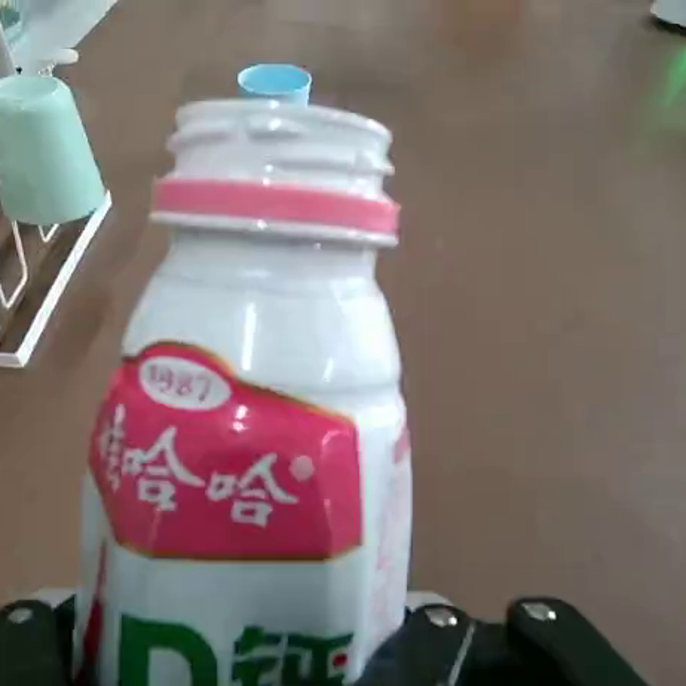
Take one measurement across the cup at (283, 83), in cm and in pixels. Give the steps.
Physical size ≈ 7.6 cm
Edge pixels: (237, 78), (311, 86)
Size in pixels = sqrt((311 - 237)^2 + (86 - 78)^2) = 74 px
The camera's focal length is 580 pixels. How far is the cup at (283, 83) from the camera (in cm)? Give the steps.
Depth = focal length * physical size / size in pixels = 580 * 7.6 / 74 = 59.6 cm
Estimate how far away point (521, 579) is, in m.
0.33
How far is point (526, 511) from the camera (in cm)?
35.5
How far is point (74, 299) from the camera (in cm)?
48.0
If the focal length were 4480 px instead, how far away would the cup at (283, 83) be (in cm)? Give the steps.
Depth = focal length * physical size / size in pixels = 4480 * 7.6 / 74 = 460.1 cm
